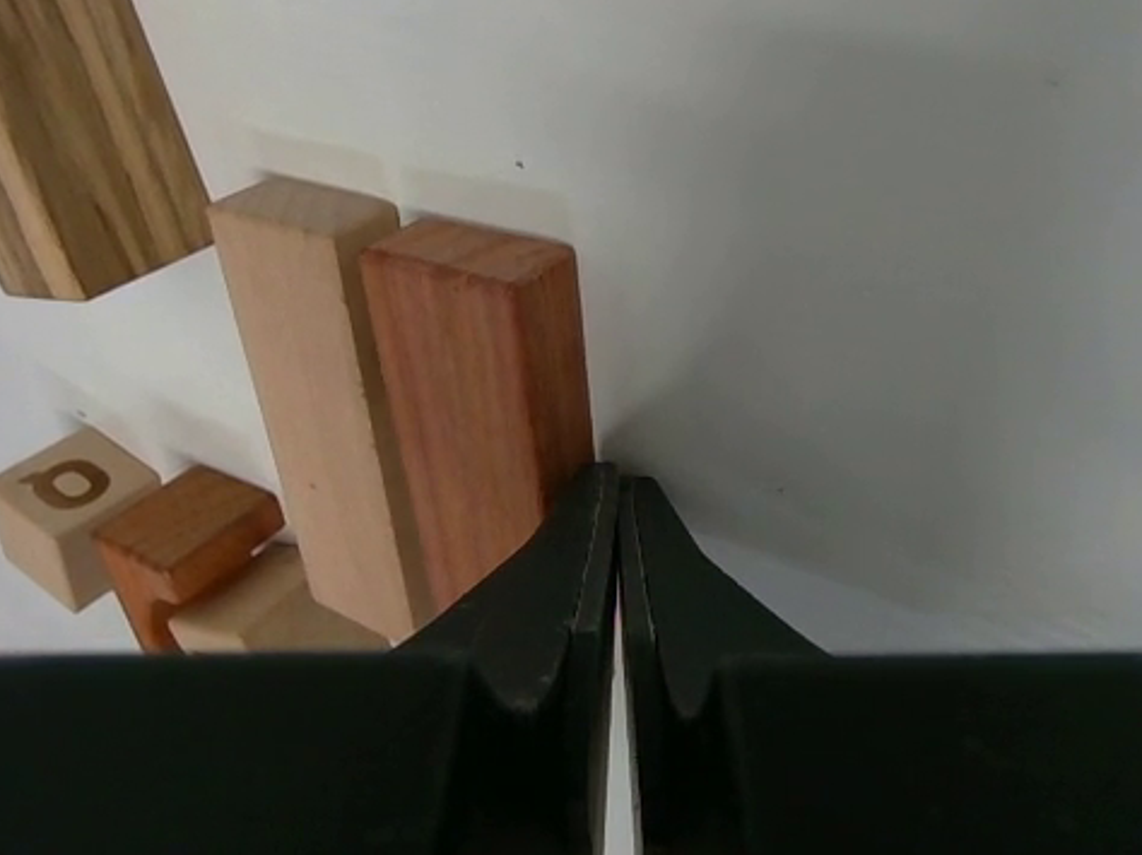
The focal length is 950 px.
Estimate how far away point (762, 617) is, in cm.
8.7
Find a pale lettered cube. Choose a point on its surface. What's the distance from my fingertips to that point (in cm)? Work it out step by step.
Where the fingertips would meet: pixel (611, 491), depth ≈ 14.9 cm
Pale lettered cube: pixel (46, 499), depth ≈ 23.4 cm
Forward = object depth − fingertip depth = 23.4 − 14.9 = 8.5 cm
Right of the fingertips ≈ -14.3 cm
Down from the fingertips ≈ 1.5 cm
Straight-line distance = √(forward² + right² + down²) = √(8.5² + (-14.3)² + 1.5²) = 16.7 cm
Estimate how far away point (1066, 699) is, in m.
0.033
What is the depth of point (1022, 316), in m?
0.104
